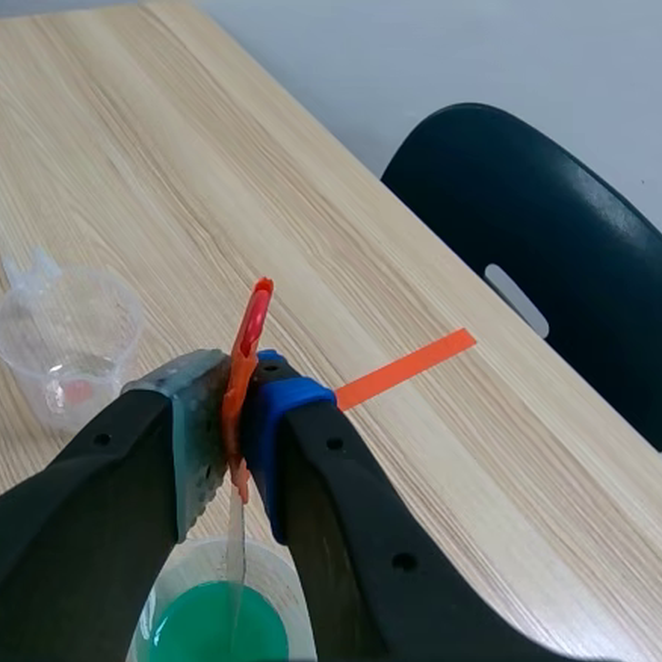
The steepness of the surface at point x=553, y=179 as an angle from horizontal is 46 degrees.
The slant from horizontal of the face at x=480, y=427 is 0 degrees.
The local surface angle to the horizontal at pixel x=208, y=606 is 18 degrees.
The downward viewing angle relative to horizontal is 49 degrees.
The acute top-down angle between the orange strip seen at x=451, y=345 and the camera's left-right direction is 36 degrees.
